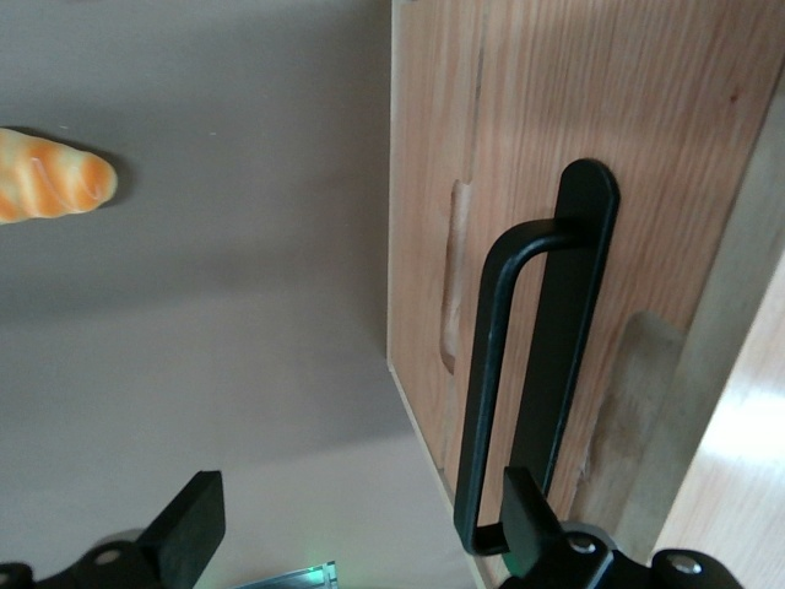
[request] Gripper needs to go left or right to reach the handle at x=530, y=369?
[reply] right
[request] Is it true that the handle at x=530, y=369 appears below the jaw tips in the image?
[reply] no
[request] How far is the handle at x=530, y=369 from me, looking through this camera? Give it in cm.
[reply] approx. 20.1 centimeters
